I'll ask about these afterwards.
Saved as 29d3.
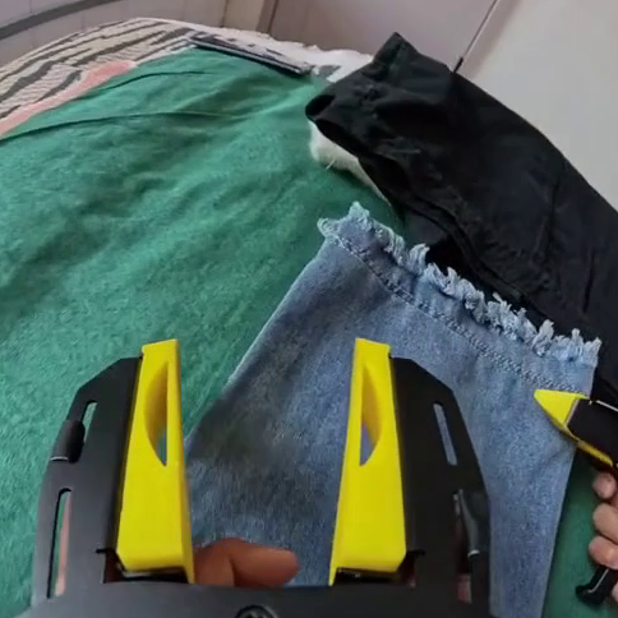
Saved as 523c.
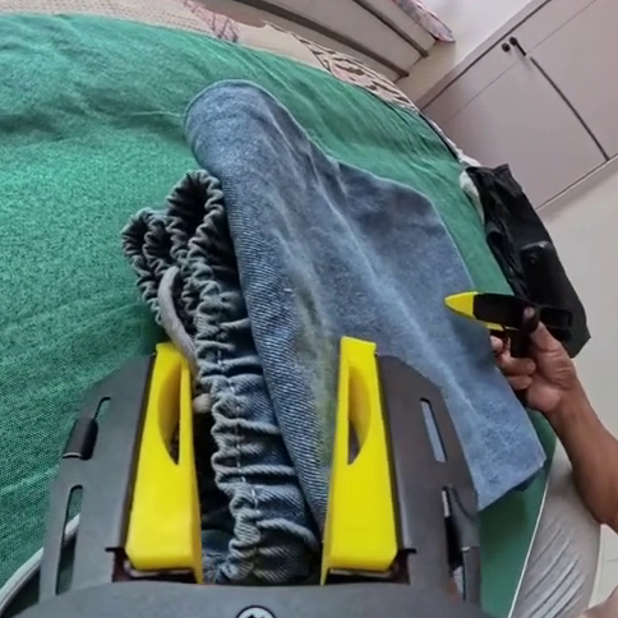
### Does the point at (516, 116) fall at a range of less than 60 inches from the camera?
No.

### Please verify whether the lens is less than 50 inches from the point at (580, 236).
No.

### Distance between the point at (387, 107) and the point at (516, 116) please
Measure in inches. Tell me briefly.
Roughly 88.6 inches in a straight line.

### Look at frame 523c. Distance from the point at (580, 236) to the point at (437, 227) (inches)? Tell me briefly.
Estimated: 112.1 inches.

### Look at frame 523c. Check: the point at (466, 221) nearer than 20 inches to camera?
No.

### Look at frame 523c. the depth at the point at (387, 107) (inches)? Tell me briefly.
About 32.9 inches from the camera.

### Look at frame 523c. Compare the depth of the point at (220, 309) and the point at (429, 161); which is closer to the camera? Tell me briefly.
The point at (220, 309), by the look of it.

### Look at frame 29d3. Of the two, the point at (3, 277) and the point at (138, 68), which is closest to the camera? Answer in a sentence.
The point at (3, 277) is closer.

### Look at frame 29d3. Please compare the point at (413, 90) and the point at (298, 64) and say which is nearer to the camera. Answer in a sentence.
The point at (413, 90) is closest.

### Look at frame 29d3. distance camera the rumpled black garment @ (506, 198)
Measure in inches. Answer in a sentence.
I'd say 16.3 inches.

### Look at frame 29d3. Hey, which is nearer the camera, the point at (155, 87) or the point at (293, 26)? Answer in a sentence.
The point at (155, 87) sits closer.

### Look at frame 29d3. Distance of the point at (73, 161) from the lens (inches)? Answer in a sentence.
Its depth is about 11.3 inches.

